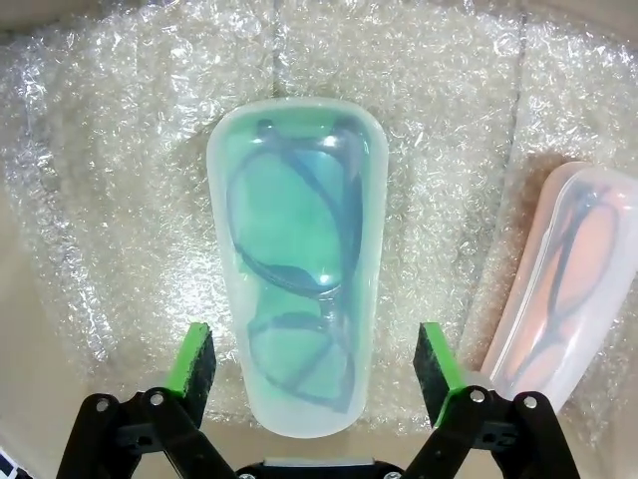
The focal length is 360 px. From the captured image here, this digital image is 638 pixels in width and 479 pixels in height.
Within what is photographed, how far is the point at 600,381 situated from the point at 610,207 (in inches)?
5.43

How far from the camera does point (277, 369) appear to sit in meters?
0.16

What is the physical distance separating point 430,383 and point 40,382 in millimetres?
193

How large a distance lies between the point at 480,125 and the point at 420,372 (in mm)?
99

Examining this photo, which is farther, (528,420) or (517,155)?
(517,155)

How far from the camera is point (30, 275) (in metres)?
0.14

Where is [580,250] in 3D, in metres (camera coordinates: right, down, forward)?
(0.114, 0.002, 0.129)

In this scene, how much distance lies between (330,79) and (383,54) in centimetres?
2.2

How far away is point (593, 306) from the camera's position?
14.0 centimetres

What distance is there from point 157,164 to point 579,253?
187mm

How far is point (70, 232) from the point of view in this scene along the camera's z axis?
0.15 meters

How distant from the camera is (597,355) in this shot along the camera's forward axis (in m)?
0.18

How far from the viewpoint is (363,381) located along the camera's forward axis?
0.603ft

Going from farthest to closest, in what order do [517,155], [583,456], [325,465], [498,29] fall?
[583,456] → [517,155] → [498,29] → [325,465]

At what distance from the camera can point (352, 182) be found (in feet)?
0.42

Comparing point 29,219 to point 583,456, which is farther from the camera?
point 583,456

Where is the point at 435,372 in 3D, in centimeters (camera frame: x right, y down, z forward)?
(3.8, 4.2, 11.1)

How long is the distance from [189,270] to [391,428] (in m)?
0.16

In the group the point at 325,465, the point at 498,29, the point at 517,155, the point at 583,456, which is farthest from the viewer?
the point at 583,456

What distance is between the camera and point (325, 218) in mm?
133

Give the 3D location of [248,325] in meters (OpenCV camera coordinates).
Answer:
(-0.032, 0.035, 0.157)

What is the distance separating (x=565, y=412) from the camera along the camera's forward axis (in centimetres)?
19.8
